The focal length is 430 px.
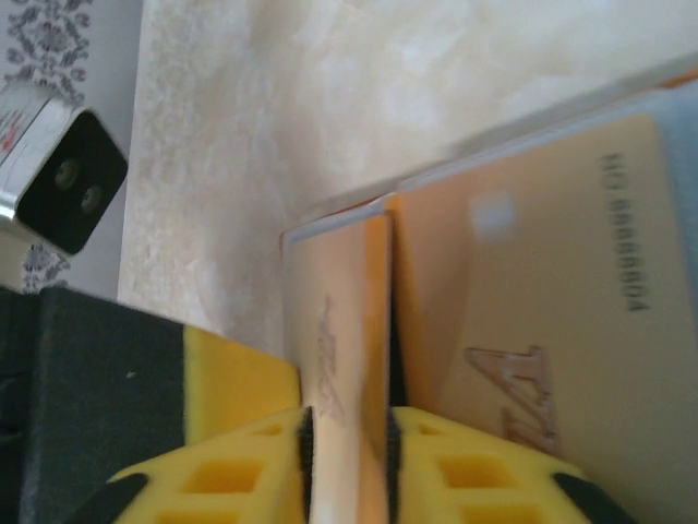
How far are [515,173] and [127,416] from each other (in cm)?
9.7

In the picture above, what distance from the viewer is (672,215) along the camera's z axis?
0.055m

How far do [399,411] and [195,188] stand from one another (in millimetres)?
217

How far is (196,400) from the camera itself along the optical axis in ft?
0.340

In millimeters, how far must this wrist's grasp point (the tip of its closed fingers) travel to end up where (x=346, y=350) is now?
20

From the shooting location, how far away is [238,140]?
215mm

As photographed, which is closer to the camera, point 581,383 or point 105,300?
point 581,383

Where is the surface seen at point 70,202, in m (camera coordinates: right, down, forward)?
(-0.090, -0.021, 0.137)

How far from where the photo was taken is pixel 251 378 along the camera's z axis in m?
0.118

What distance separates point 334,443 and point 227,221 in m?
0.141

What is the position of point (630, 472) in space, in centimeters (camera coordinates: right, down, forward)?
(3.9, 2.9, 5.9)

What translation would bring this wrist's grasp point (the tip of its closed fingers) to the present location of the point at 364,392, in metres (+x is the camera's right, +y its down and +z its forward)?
(0.003, -0.007, 0.004)

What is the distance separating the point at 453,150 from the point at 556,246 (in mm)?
51

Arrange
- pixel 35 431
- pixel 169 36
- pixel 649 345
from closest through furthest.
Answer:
1. pixel 649 345
2. pixel 35 431
3. pixel 169 36

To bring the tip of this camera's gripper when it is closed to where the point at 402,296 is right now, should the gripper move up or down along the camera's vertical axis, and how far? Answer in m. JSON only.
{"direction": "up", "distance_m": 0.029}

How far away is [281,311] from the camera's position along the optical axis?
17.1 centimetres

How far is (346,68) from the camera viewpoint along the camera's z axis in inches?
5.76

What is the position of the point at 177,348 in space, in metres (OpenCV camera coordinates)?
(-0.042, 0.020, 0.105)

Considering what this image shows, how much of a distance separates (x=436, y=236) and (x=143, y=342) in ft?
0.241

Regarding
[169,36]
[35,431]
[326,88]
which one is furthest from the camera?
[169,36]

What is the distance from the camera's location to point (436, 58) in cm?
11.4

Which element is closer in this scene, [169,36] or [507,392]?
[507,392]

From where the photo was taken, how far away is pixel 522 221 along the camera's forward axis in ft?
0.229

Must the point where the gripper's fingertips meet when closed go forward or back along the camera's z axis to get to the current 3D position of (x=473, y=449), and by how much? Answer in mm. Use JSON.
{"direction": "back", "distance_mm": 23}

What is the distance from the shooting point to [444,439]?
74 millimetres

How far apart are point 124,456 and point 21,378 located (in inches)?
1.24
